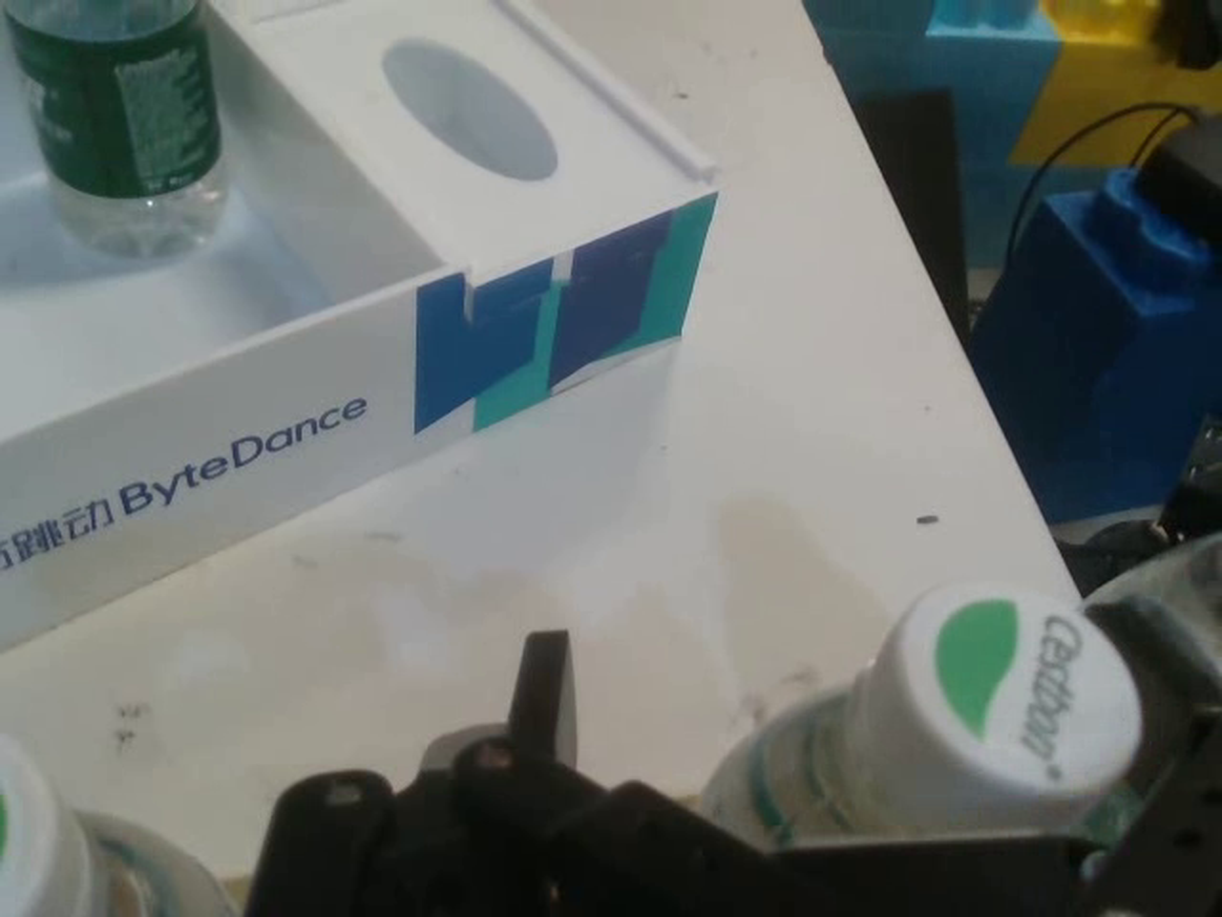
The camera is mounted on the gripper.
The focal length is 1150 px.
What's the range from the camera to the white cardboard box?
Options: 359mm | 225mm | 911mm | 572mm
359mm
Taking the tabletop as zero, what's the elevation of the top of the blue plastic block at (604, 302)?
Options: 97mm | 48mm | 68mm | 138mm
68mm
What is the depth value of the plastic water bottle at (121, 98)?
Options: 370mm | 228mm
370mm
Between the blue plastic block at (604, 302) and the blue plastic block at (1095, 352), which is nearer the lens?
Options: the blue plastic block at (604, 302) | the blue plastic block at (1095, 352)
the blue plastic block at (604, 302)
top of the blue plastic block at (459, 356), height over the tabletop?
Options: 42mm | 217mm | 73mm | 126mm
73mm
